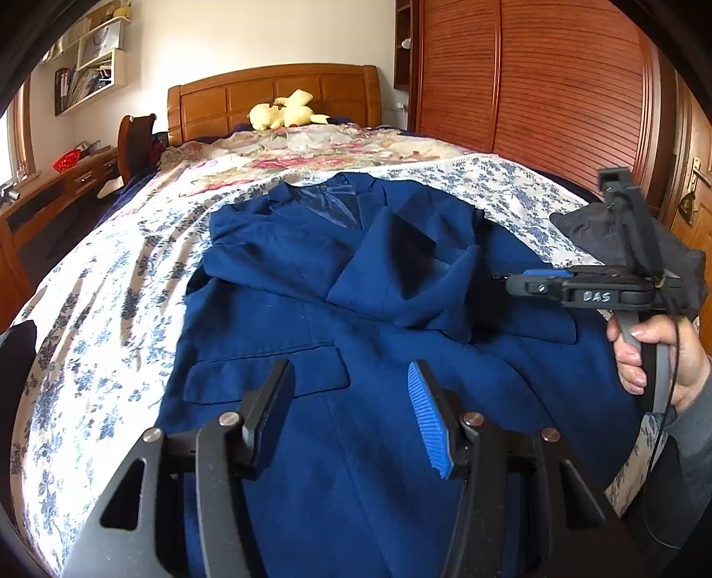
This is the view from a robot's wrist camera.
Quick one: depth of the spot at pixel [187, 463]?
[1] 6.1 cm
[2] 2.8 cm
1
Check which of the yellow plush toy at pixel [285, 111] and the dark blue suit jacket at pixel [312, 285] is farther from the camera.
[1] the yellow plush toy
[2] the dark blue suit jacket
1
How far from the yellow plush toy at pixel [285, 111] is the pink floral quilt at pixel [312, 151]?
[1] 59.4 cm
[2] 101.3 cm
1
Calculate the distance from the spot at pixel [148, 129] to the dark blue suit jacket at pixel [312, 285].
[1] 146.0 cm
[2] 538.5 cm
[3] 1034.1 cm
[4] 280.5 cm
1
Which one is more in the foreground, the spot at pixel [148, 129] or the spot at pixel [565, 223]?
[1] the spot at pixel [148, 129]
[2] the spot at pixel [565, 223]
2
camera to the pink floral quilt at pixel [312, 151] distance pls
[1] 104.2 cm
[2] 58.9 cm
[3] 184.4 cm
1
